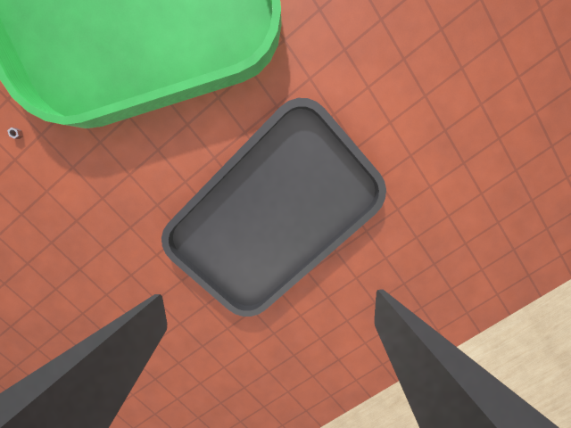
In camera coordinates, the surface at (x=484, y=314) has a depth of 29 centimetres.
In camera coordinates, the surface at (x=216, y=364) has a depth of 31 centimetres.
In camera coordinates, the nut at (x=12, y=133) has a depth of 24 centimetres.
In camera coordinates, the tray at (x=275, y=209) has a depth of 26 centimetres.
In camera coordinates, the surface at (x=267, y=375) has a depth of 31 centimetres.
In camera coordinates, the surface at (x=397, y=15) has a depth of 22 centimetres.
